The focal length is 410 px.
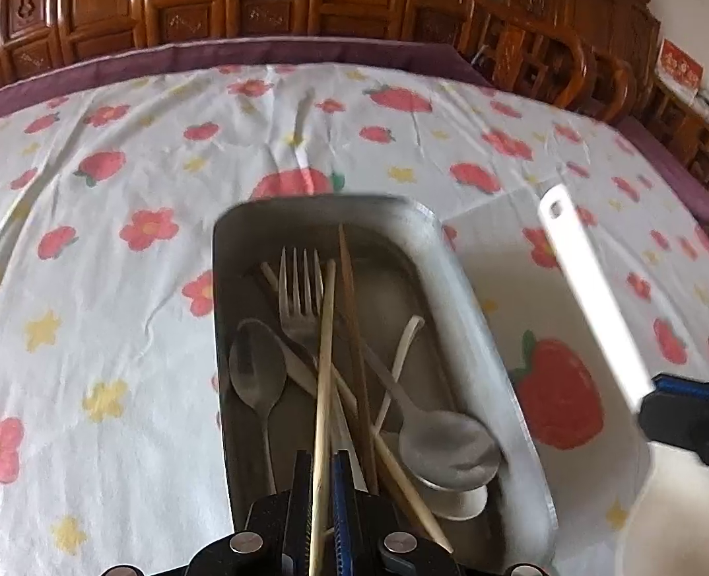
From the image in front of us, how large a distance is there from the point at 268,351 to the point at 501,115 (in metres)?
0.469

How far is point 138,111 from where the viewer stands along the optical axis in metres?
0.380

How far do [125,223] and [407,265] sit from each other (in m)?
0.204

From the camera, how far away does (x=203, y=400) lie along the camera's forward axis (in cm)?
19.2

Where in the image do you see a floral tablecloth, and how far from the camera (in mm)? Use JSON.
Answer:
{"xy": [14, 323], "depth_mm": 198}

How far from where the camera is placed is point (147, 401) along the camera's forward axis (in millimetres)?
186

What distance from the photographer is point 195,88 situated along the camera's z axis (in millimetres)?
424

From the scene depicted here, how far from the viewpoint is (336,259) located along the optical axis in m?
0.251

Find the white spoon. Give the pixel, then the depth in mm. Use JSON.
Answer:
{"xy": [595, 308], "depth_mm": 116}

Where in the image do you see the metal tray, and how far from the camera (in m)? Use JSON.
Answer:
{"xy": [462, 333], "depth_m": 0.201}

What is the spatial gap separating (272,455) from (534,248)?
261mm

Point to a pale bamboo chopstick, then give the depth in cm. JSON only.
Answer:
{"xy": [323, 389], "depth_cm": 13.8}

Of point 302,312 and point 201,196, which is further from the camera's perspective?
point 201,196

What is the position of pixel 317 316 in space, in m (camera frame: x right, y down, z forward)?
(-0.019, 0.015, 0.212)

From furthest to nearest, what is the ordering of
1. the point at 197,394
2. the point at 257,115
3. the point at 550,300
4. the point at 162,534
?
the point at 257,115, the point at 550,300, the point at 197,394, the point at 162,534

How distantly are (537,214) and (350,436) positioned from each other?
0.934 feet

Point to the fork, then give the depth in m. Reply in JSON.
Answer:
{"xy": [300, 296], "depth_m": 0.218}

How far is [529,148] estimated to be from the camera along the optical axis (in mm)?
446

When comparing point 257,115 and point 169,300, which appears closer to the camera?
point 169,300

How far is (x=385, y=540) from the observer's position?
7.3 centimetres

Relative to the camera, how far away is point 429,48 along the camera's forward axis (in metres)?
0.989

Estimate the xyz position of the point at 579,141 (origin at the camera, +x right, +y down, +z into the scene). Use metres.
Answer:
(0.337, -0.233, 0.517)
